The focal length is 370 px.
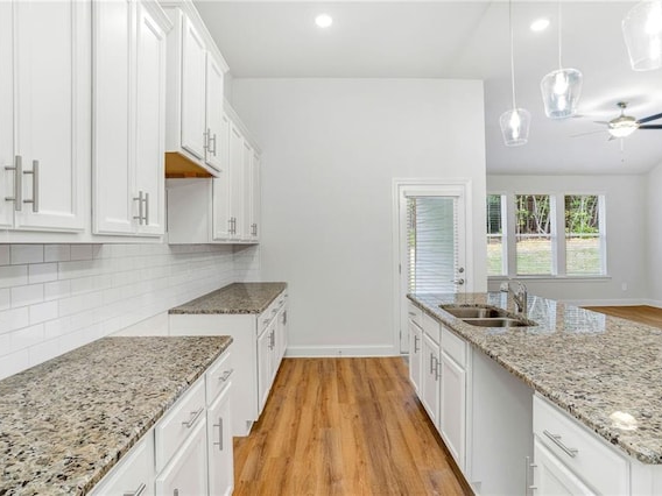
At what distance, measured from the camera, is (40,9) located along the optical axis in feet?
3.32

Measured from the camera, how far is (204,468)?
5.04 ft

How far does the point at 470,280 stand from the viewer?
4453mm

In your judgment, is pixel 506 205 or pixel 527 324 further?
pixel 506 205

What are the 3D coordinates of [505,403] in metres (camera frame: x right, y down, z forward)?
(0.87, 0.78, 1.84)

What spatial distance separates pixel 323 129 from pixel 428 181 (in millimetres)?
1399

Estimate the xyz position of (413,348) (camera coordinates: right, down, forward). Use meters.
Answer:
(0.70, 0.85, 3.15)

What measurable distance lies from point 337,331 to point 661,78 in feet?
17.0

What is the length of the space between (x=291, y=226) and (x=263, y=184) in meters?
0.60

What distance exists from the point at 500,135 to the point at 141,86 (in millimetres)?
6173

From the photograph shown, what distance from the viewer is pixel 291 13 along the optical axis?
3218 mm

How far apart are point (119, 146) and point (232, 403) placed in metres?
1.98

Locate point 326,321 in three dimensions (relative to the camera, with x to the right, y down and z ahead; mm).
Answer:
(-43, 886, 4488)

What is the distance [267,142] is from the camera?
447 centimetres

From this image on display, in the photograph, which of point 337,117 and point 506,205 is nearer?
point 337,117

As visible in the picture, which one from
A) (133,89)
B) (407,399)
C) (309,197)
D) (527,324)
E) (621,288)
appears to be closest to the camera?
(133,89)

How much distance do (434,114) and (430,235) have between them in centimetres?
146

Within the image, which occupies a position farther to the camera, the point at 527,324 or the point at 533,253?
the point at 533,253

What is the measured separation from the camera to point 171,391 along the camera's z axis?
1.22 metres

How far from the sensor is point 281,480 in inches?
86.1

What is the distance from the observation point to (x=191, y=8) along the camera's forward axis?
2028 millimetres

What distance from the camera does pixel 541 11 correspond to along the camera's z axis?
3.19m

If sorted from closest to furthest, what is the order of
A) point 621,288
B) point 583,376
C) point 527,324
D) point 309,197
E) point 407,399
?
1. point 583,376
2. point 527,324
3. point 407,399
4. point 309,197
5. point 621,288
